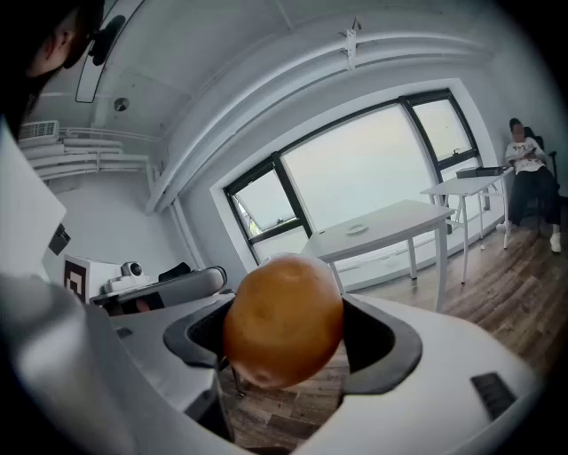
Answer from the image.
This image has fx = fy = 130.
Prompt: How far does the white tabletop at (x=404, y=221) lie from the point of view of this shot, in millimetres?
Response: 563 mm.

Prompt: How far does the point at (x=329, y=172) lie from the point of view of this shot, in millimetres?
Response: 1394 mm.

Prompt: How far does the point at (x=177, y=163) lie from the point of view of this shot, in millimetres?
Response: 1062 mm.

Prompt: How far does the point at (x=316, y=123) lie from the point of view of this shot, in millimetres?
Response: 1137 mm.

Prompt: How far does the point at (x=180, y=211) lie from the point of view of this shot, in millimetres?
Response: 1690 mm.

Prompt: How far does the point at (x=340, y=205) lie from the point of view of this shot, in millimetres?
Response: 1445 mm.

